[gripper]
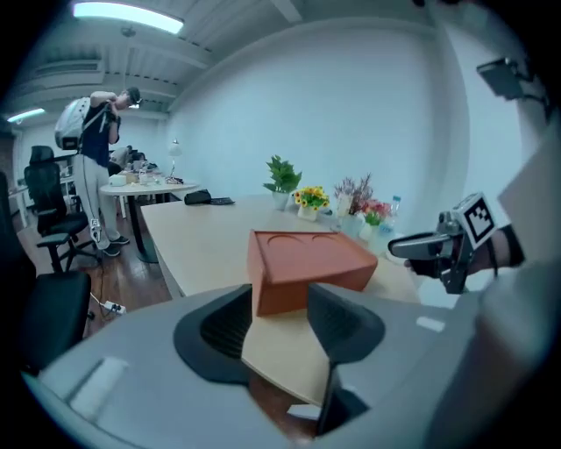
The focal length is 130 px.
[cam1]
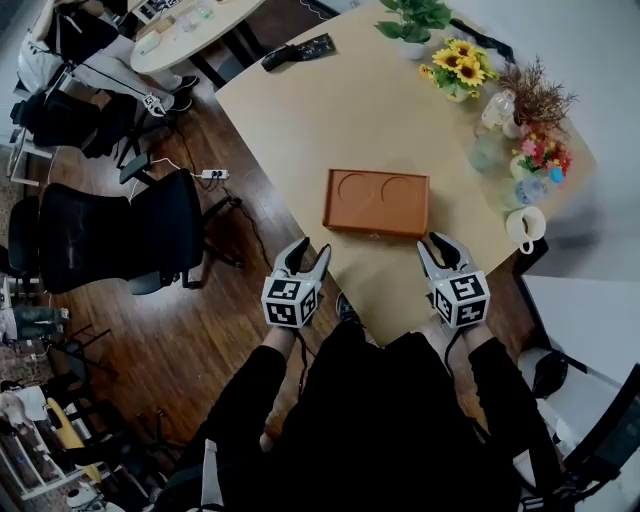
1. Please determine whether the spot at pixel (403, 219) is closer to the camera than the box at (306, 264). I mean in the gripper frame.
No
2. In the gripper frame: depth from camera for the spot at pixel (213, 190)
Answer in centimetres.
187.2
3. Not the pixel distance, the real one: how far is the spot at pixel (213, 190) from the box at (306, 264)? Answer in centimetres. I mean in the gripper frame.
205.3
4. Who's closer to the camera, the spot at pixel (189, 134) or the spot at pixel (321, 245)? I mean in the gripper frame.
spot at pixel (321, 245)
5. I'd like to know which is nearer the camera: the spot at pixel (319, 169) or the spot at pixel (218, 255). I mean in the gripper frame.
spot at pixel (218, 255)
